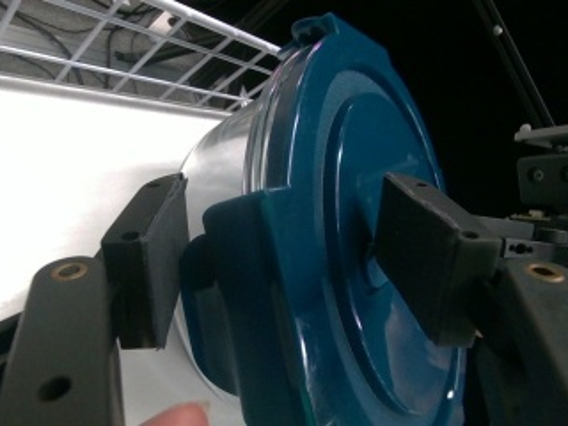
nearer item, the surface at column 196, row 267 vs the surface at column 455, row 144: The surface at column 196, row 267.
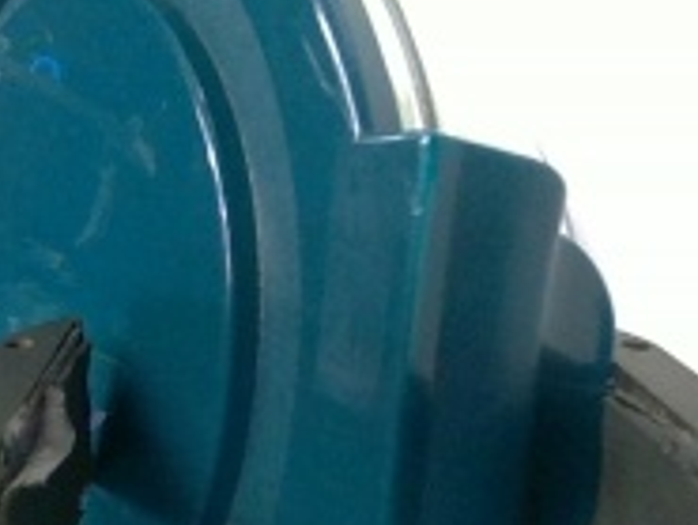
nearer item, the surface at column 560, row 160 vs the surface at column 164, row 209: The surface at column 164, row 209.
